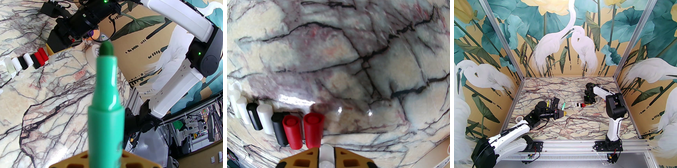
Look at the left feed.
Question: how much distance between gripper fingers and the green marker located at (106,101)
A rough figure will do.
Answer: I'd put it at 6 cm.

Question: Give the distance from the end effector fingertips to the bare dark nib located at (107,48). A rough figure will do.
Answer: It's 7 cm.

